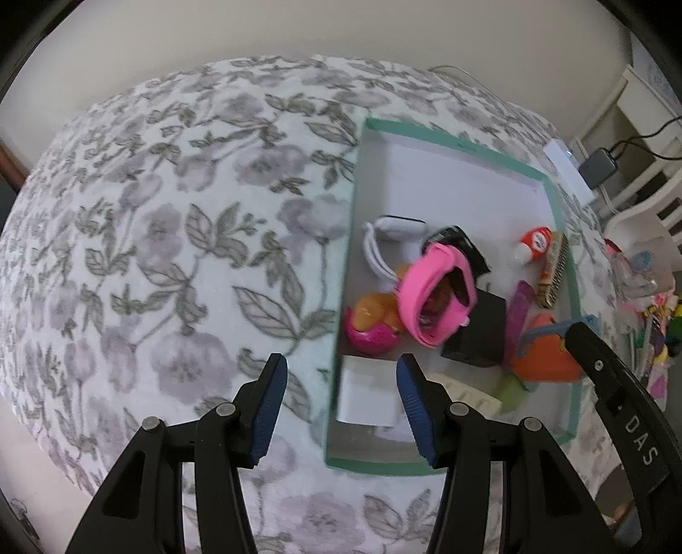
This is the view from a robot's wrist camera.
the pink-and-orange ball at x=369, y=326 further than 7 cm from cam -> Yes
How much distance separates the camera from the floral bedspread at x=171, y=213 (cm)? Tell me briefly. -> 21.0 cm from the camera.
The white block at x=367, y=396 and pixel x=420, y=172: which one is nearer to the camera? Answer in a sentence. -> The white block at x=367, y=396 is nearer the lens.
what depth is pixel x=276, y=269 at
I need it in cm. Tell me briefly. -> Approximately 20.0 cm.
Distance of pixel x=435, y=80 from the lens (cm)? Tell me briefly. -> About 30.5 cm from the camera.
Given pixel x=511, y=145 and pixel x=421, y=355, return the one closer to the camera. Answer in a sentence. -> It looks like pixel x=421, y=355 is nearer.
